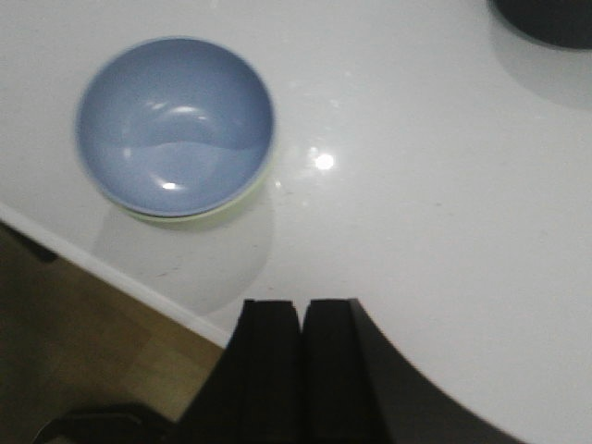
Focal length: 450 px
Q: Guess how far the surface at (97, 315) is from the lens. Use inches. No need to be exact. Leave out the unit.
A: 43
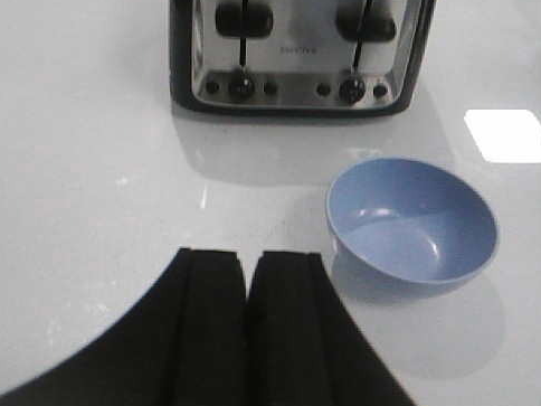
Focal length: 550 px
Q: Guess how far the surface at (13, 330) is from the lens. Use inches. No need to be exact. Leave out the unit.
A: 16
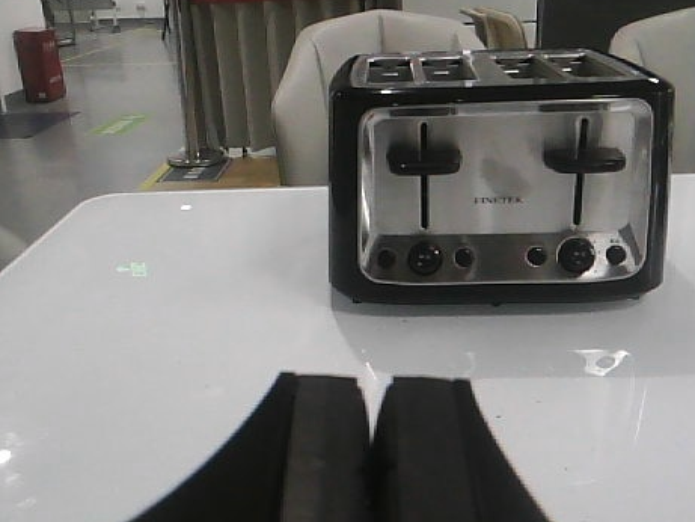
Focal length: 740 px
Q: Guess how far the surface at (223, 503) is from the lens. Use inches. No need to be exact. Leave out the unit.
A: 3
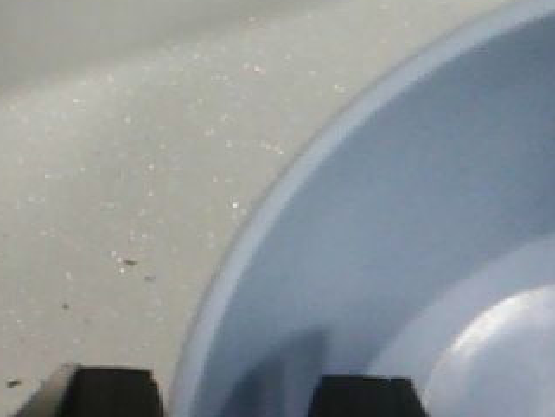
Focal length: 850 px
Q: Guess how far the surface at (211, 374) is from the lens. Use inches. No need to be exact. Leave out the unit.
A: 4
